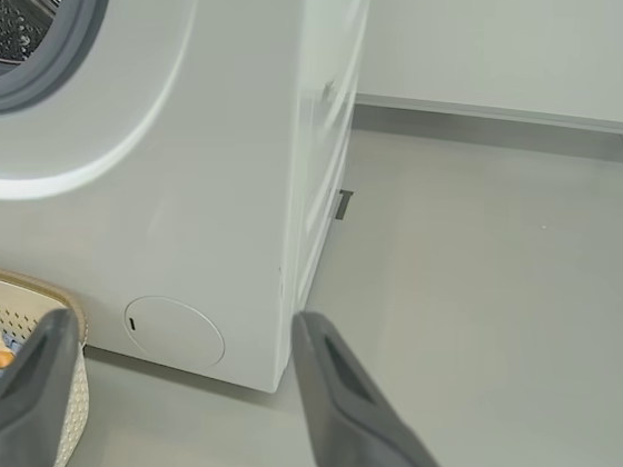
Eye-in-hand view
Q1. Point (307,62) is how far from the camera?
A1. Approx. 33.2 centimeters

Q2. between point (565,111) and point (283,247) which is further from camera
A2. Point (565,111)

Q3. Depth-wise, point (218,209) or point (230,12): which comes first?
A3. Point (230,12)

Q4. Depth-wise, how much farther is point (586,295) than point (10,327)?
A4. Approx. 24.0 centimeters

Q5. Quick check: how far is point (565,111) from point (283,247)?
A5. Approx. 62.9 centimeters

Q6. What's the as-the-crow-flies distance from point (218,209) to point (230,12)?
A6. Approx. 13.0 centimeters

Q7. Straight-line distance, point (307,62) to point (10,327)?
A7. Approx. 35.3 centimeters

